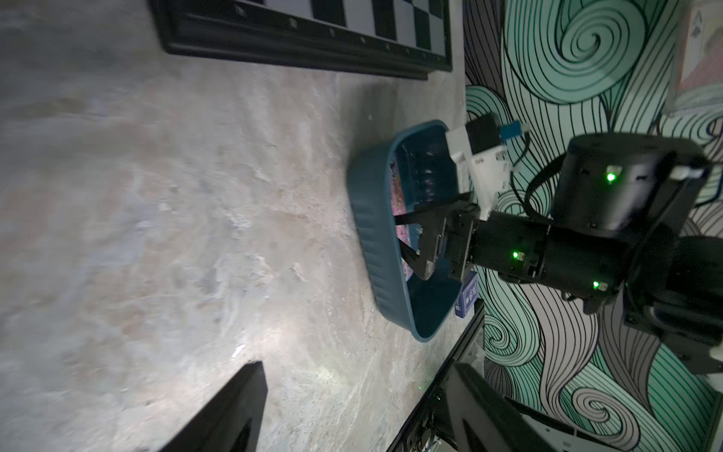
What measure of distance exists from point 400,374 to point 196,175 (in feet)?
1.26

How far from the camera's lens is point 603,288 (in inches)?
8.11

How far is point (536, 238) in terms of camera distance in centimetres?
23.6

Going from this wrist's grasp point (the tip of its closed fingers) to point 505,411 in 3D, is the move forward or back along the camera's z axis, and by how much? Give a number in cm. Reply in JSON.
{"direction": "back", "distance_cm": 2.8}

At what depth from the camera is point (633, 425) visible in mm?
553

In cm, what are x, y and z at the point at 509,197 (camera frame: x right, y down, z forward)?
(34.8, -7.1, 57.7)

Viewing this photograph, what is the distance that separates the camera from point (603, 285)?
0.21 meters

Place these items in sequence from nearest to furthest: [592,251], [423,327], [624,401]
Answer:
[592,251] < [423,327] < [624,401]

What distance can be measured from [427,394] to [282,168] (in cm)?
46.3

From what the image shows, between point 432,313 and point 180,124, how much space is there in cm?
34.7

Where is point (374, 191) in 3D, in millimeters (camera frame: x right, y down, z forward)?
(17, -36, 255)

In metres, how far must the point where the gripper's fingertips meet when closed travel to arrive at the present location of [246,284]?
0.15

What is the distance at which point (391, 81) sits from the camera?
335mm

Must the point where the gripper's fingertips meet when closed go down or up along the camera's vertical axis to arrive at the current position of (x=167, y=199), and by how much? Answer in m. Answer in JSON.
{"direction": "up", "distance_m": 0.070}

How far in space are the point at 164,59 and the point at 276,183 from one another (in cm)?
10.5

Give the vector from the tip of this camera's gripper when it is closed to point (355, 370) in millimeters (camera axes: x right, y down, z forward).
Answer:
(-2, 117, 229)

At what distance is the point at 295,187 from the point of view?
0.24m

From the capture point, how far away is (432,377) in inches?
19.31

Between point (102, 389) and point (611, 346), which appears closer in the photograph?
point (102, 389)

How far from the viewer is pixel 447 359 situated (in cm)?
54.0

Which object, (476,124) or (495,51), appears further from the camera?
(495,51)

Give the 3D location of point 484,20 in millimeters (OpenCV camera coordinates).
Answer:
(257, -395, 507)

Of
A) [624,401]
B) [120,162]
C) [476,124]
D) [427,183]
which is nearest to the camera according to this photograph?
[120,162]

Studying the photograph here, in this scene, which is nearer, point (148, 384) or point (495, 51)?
point (148, 384)

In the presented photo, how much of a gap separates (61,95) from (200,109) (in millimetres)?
66

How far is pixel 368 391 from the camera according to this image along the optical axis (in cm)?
34.7

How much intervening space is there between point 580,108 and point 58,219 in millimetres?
684
